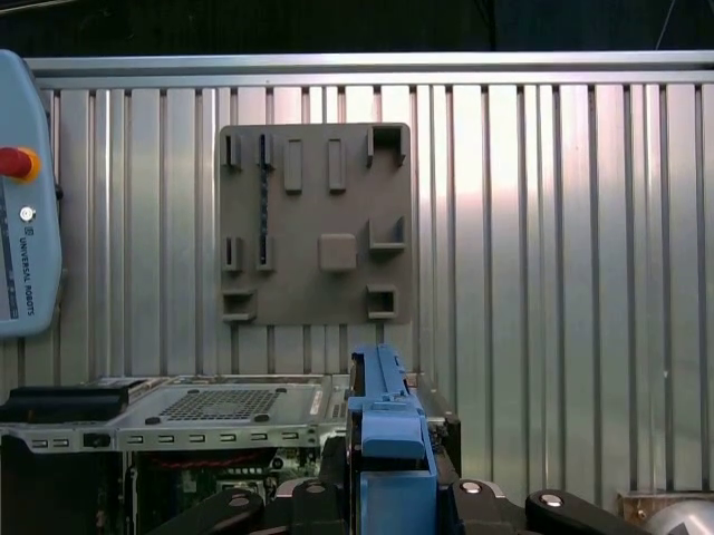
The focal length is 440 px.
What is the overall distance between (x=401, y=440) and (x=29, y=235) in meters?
0.481

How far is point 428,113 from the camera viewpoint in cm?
48.7

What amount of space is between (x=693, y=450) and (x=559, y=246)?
269mm

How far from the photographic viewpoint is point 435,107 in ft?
1.599

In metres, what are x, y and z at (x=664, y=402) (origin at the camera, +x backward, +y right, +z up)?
(-0.482, 0.339, -0.144)

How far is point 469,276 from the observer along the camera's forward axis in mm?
484

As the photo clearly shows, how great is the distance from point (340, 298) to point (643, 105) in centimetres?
40.2

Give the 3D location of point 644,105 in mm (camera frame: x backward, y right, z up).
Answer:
(-490, 323, 188)

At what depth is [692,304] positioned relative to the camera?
484 millimetres

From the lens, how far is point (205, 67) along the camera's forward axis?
0.486 meters

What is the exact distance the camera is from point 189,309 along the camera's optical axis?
48.4 centimetres

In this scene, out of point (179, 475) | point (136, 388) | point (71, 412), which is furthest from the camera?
point (179, 475)

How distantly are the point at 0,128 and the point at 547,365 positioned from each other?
2.049 ft

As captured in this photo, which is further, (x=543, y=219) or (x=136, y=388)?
(x=543, y=219)

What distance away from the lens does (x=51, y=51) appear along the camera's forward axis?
1319 mm

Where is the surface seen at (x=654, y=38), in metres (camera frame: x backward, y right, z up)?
(-1.342, 0.914, 0.721)

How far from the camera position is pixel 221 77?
19.15 inches

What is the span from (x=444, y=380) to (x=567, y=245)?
0.201 meters

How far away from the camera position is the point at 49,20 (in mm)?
1320

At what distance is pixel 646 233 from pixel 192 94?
1.730ft

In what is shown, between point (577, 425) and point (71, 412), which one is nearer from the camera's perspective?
point (71, 412)

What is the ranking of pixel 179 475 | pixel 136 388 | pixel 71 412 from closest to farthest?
1. pixel 71 412
2. pixel 136 388
3. pixel 179 475

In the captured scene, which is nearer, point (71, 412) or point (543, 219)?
point (71, 412)
